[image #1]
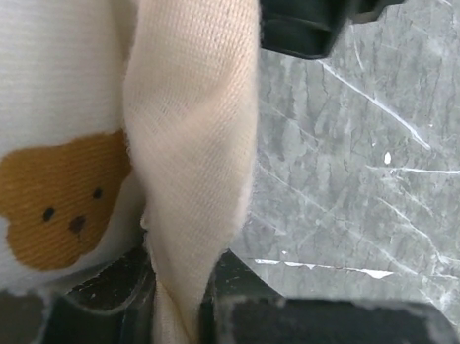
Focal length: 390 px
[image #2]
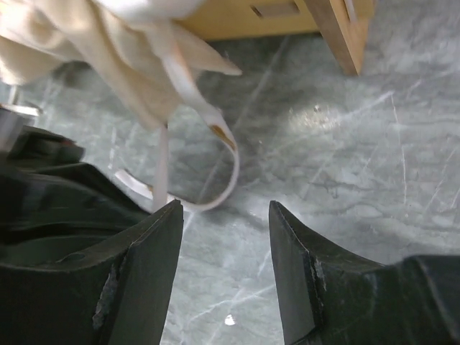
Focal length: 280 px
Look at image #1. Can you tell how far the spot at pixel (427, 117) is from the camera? 275 mm
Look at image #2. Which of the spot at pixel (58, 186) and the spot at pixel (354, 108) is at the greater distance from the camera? the spot at pixel (354, 108)
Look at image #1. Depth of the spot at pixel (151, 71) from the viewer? 70 mm
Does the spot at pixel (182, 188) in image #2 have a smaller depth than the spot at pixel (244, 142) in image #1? nope
